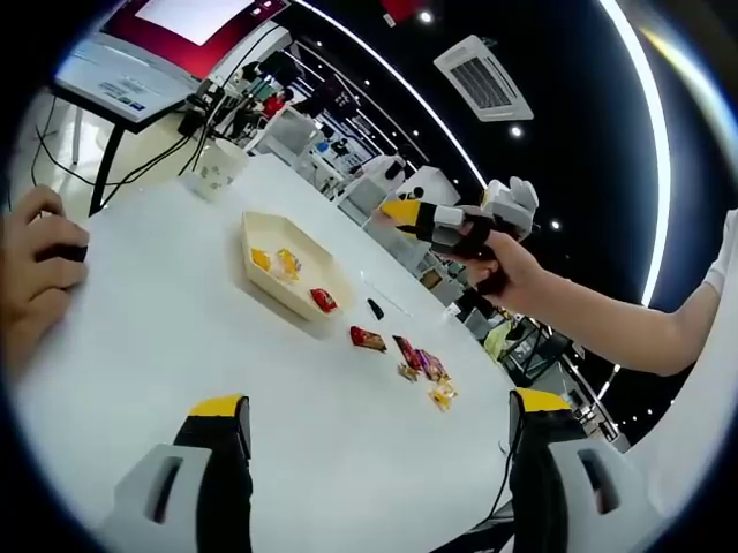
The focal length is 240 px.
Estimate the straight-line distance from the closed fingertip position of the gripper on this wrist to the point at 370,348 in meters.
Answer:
0.266

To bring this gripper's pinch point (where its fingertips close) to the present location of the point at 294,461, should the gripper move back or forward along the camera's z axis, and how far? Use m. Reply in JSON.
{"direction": "forward", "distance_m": 0.019}

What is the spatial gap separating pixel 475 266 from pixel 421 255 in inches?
48.87

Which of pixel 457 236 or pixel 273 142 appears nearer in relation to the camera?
pixel 457 236

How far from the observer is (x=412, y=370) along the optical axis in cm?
42.5

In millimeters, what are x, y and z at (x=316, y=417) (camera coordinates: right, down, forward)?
(-55, 128, 198)

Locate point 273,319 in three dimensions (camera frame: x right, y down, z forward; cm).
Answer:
(-11.5, 4.3, 25.5)

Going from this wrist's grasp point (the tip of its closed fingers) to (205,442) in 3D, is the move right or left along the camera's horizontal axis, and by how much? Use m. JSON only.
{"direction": "left", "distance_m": 0.055}

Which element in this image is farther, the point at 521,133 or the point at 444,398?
the point at 521,133

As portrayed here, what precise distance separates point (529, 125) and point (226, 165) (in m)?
3.330

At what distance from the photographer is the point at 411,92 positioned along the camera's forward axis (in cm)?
302.0

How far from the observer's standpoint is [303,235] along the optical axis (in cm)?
42.2

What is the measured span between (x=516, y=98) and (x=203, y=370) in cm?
255.8

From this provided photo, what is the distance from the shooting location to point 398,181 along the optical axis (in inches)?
97.30

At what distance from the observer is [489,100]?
1757mm

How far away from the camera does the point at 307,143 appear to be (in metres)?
1.772

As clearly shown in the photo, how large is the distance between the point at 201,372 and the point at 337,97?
9.636 ft

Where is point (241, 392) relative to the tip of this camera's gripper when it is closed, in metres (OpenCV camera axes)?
(-0.104, 0.038, 0.033)

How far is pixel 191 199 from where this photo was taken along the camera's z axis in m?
0.261

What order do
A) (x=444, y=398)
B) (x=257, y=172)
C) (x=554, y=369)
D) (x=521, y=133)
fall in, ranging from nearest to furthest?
(x=444, y=398) → (x=257, y=172) → (x=521, y=133) → (x=554, y=369)

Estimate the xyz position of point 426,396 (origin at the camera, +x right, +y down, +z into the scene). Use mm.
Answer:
(92, 209, 400)

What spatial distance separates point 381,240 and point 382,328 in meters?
0.912

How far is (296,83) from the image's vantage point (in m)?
3.959

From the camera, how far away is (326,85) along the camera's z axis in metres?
1.929

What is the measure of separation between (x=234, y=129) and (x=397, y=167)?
2.763m

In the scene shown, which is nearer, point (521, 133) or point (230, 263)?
point (230, 263)

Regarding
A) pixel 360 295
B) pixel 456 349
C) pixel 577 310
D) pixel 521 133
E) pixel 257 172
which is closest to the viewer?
pixel 577 310
